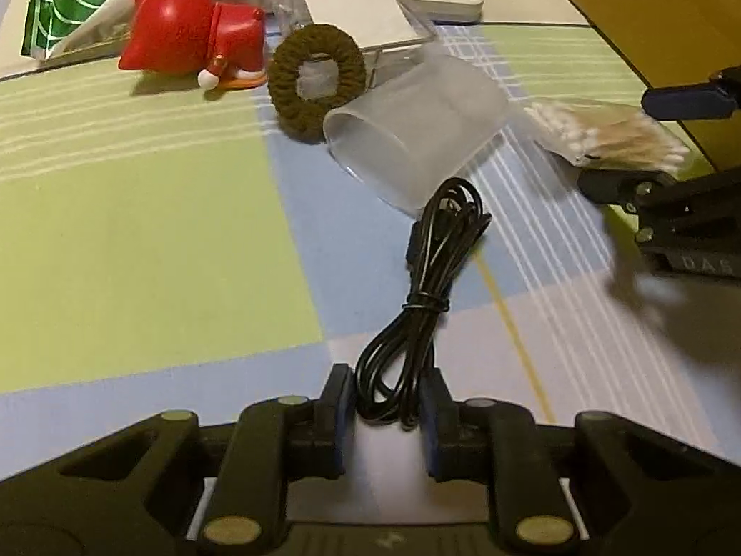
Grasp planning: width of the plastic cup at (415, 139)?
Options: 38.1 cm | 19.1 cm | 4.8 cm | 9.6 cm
4.8 cm
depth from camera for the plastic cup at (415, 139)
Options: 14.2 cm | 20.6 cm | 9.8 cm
20.6 cm
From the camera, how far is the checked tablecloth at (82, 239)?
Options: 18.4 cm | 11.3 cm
18.4 cm
